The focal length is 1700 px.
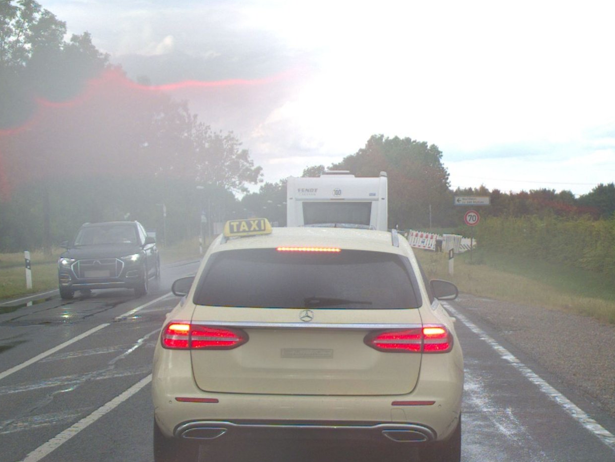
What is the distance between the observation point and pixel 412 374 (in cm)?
920

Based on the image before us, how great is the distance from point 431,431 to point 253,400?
97 centimetres

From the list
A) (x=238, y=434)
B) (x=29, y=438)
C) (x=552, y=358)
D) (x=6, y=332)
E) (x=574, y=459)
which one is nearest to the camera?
(x=238, y=434)

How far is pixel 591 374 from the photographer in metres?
17.7

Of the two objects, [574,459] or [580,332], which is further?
[580,332]

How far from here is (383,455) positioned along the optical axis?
9.13 meters

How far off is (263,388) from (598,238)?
45.9 metres

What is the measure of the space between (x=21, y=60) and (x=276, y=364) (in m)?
63.9

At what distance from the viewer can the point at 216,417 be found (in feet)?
30.1

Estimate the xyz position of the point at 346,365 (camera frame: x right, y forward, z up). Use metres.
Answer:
(0.21, 9.20, -0.72)

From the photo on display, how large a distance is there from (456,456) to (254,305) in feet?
4.54

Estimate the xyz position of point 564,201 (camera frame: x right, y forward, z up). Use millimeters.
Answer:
(10115, 66938, 1134)

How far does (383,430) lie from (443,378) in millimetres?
434

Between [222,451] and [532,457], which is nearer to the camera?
[222,451]

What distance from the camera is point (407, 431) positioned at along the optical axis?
29.8 ft

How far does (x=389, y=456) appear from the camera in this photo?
911 centimetres

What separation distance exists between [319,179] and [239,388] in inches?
1146

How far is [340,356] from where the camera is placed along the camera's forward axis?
9220 mm

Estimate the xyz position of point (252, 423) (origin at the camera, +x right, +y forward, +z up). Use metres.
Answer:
(-0.29, 9.12, -1.02)

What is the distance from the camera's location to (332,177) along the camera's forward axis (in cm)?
3826

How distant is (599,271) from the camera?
51522 mm

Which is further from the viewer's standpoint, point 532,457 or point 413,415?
point 532,457

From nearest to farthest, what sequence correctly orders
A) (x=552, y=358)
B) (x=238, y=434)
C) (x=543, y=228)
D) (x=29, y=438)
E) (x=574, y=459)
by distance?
1. (x=238, y=434)
2. (x=574, y=459)
3. (x=29, y=438)
4. (x=552, y=358)
5. (x=543, y=228)
